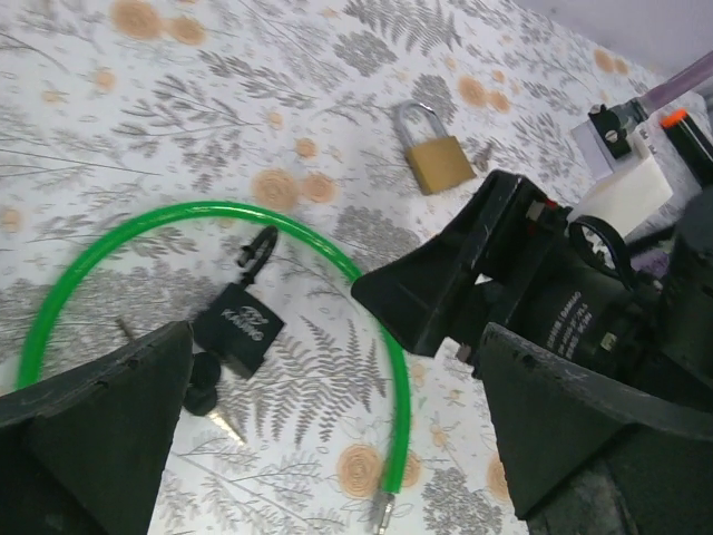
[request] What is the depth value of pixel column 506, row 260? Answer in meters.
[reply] 0.240 metres
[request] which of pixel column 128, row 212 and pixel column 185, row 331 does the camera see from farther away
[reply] Pixel column 128, row 212
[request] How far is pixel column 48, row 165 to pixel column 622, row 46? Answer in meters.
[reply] 0.792 metres
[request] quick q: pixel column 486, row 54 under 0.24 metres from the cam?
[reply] No
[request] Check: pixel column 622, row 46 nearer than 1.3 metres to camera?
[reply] Yes
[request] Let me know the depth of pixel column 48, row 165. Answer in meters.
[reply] 0.331 metres
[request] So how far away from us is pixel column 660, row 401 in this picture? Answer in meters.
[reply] 0.087 metres
